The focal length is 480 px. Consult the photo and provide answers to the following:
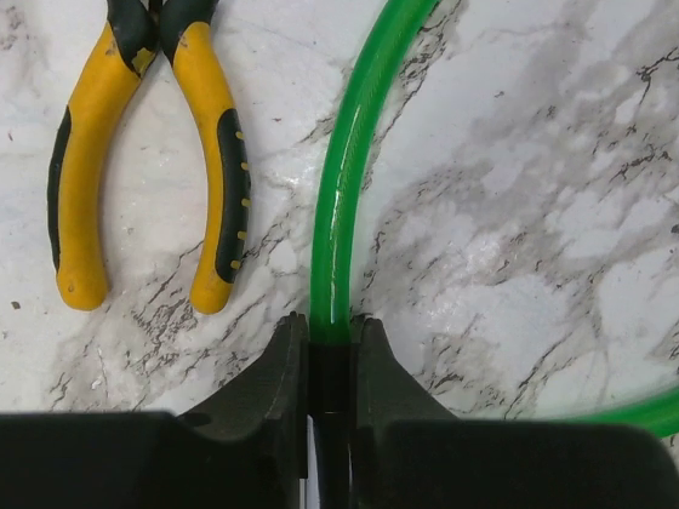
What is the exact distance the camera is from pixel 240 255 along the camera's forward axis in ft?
0.473

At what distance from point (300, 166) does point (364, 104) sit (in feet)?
0.093

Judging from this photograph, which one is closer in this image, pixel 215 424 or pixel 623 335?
pixel 215 424

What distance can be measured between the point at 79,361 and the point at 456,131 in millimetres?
144

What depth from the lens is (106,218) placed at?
15.3 cm

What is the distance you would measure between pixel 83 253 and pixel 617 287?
0.571 feet

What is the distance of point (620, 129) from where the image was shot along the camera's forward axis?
0.525 feet

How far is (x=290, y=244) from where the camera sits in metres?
0.156

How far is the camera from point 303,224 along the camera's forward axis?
0.512ft

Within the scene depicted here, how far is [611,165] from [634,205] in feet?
0.053

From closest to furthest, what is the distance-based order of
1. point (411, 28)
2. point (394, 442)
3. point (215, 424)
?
point (394, 442)
point (215, 424)
point (411, 28)

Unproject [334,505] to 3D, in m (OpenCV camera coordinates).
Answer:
(-0.002, 0.072, 0.132)

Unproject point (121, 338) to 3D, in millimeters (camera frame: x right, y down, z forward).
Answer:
(-70, 27, 154)

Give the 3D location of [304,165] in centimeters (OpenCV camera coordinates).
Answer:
(-1.1, -2.9, 15.6)

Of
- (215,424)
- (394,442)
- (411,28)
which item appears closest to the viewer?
(394,442)

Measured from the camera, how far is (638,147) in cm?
16.0

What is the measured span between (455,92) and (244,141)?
71mm

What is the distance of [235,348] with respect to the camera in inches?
6.14

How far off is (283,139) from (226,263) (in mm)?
45

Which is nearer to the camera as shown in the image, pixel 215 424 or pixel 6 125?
pixel 215 424

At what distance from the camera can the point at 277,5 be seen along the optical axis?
0.154 metres

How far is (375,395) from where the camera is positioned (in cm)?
8.5

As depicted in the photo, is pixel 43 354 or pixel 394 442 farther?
pixel 43 354
